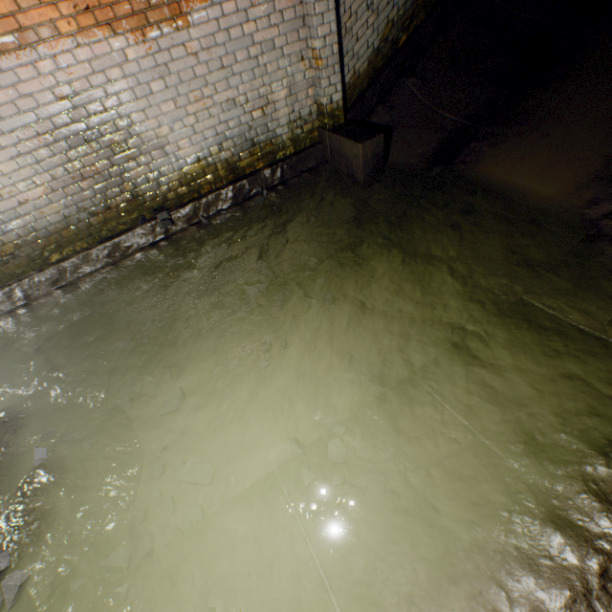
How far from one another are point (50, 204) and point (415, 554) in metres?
4.27

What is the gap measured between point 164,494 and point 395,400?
188 cm

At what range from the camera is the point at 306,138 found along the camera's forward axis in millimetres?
4117

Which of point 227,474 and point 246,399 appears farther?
point 246,399

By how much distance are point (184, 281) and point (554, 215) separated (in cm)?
389

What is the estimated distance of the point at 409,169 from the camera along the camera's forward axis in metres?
3.86

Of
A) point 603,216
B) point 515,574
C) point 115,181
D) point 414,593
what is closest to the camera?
point 515,574

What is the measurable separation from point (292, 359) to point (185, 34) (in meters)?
3.23

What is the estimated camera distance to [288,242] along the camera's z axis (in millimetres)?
3787

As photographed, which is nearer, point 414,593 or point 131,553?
point 414,593

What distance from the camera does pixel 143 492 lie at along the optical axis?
2350 millimetres

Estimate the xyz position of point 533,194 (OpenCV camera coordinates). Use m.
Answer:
(2.27, -1.11, 3.05)

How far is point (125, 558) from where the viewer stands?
202 cm

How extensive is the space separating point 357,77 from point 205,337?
3802 mm

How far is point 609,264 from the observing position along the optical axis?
2.42m

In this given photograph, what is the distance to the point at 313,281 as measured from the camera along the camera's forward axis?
3422 mm

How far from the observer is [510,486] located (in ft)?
5.66

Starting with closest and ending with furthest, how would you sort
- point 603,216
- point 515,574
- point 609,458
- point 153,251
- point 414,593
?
point 515,574 < point 414,593 < point 609,458 < point 603,216 < point 153,251

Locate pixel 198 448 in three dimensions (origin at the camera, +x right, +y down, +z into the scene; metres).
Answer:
(-0.88, 1.16, 2.49)

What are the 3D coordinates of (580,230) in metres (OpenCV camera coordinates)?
(2.44, -0.67, 2.72)

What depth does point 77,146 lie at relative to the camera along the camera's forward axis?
2.99 meters

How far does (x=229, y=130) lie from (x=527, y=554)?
4339mm

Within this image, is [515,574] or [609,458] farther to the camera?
[609,458]
